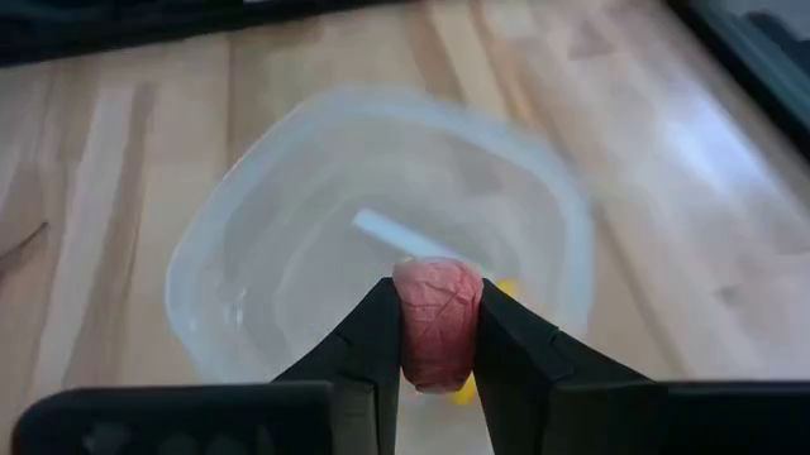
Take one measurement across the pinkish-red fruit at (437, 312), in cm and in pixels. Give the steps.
Physical span ~ 3.0 cm
Opposite edges: (437, 259), (437, 392)
Span in pixels = 392 - 259 = 133 px
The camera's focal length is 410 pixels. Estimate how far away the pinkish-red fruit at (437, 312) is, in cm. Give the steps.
Distance = focal length * physical span / span in pixels = 410 * 3.0 / 133 = 9.2 cm
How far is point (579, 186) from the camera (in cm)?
24.8
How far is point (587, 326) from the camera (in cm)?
20.6
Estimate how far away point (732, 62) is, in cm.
28.5
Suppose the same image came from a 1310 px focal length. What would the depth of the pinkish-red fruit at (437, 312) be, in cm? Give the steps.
Distance = focal length * physical span / span in pixels = 1310 * 3.0 / 133 = 29.5 cm
